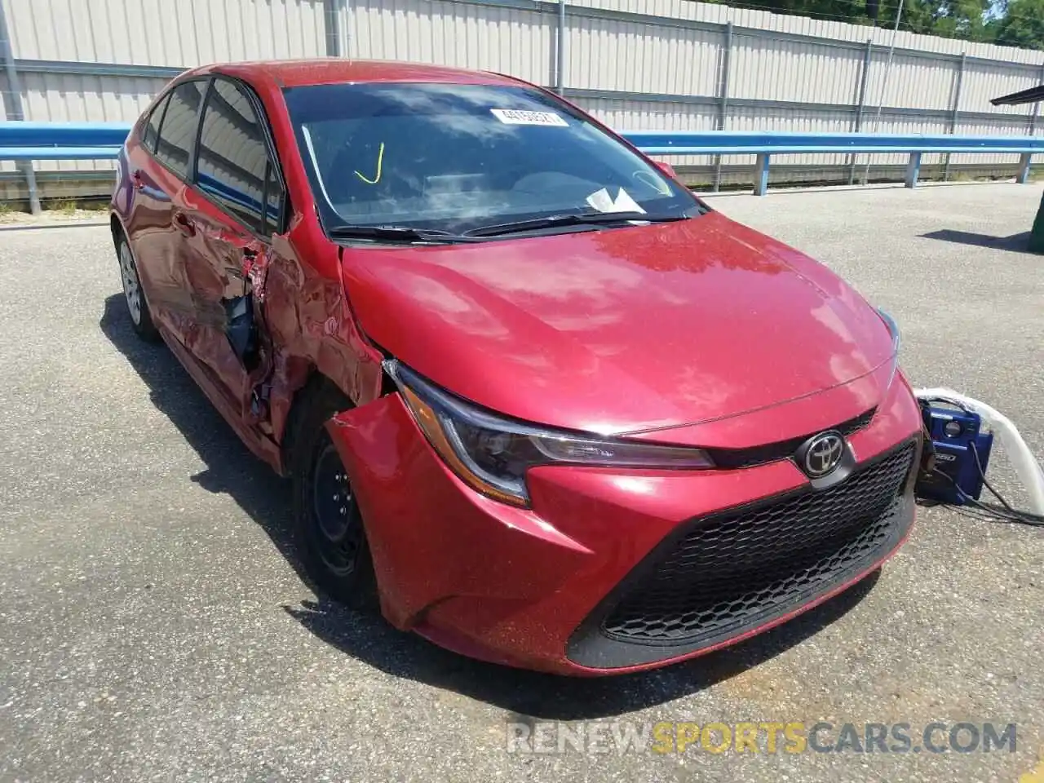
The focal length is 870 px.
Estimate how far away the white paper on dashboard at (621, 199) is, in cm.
333.8
